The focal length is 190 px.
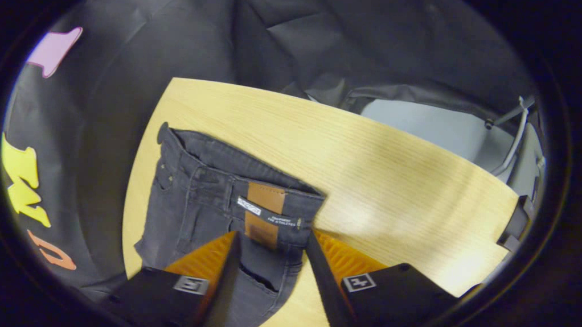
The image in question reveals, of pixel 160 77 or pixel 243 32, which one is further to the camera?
pixel 243 32

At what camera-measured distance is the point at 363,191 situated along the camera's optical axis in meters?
0.148

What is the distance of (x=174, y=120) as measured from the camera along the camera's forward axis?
311 mm

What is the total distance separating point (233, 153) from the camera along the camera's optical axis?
20.8 cm

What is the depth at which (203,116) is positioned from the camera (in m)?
0.263

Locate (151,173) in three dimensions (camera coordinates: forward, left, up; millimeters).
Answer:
(320, 307, -29)

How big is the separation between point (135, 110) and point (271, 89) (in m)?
0.604

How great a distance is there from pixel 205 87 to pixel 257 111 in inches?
6.23

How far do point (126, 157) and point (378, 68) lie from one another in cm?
107.5

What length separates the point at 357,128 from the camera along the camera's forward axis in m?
0.160

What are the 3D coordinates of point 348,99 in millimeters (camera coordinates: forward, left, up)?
(882, -314, 381)

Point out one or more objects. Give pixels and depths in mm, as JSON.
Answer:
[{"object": "waist", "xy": [241, 176], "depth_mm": 199}]

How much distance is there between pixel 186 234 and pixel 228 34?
2.005 feet

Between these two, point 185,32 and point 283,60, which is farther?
point 283,60

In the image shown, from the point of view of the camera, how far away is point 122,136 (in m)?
0.347

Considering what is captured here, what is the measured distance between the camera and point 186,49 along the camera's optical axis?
0.361 metres

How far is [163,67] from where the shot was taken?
0.351 meters

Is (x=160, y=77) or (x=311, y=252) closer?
(x=311, y=252)
